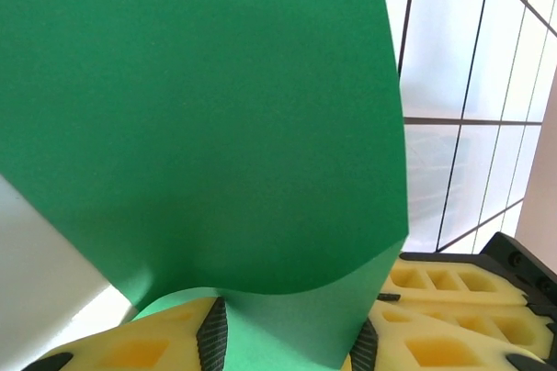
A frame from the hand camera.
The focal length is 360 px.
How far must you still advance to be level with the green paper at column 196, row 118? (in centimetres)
Roughly 1.7 centimetres.
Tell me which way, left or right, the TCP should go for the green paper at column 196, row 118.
Left.
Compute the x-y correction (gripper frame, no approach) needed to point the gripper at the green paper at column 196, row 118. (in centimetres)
Left: 2.3 centimetres and up: 4.7 centimetres.
